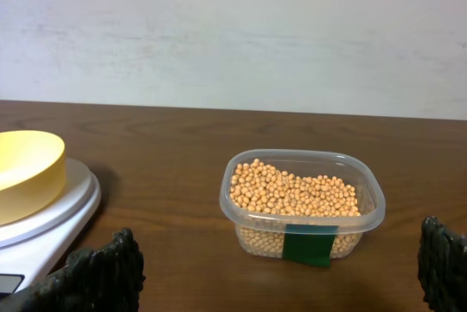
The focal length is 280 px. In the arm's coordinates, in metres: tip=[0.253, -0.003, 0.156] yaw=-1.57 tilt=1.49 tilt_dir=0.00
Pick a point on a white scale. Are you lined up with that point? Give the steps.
White scale: at (35, 238)
Spot straight below the gripper: below the picture
Gap right in the picture ≈ -0.221 m
Gap up in the picture ≈ 0.126 m
Picture right, in the arm's axes = (cos(yaw), sin(yaw)) = (cos(-1.57), sin(-1.57)) = (0.001, -1.000)
Picture up, in the arm's axes = (-sin(yaw), cos(yaw)) = (1.000, 0.001)
Move = gap right × picture right + gap up × picture up = -0.221 × (0.001, -1.000) + 0.126 × (1.000, 0.001) = (0.126, 0.221) m
Goal = tip + move = (0.253, -0.003) + (0.126, 0.221) = (0.379, 0.218) m
Length of the move = √(0.126² + 0.221²) = 0.254 m
Lined up (within 0.02 m)? 0.254 ≥ 0.02, so no
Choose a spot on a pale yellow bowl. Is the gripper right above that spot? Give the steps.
Pale yellow bowl: at (31, 150)
Spot straight below the gripper: below the picture
Gap right in the picture ≈ -0.268 m
Gap up in the picture ≈ 0.207 m
Picture right, in the arm's axes = (cos(yaw), sin(yaw)) = (cos(-1.57), sin(-1.57)) = (0.001, -1.000)
Picture up, in the arm's axes = (-sin(yaw), cos(yaw)) = (1.000, 0.001)
Move = gap right × picture right + gap up × picture up = -0.268 × (0.001, -1.000) + 0.207 × (1.000, 0.001) = (0.207, 0.268) m
Goal = tip + move = (0.253, -0.003) + (0.207, 0.268) = (0.460, 0.265) m
Length of the move = √(0.207² + 0.268²) = 0.339 m
Lined up (within 0.02 m)? 0.339 ≥ 0.02, so no
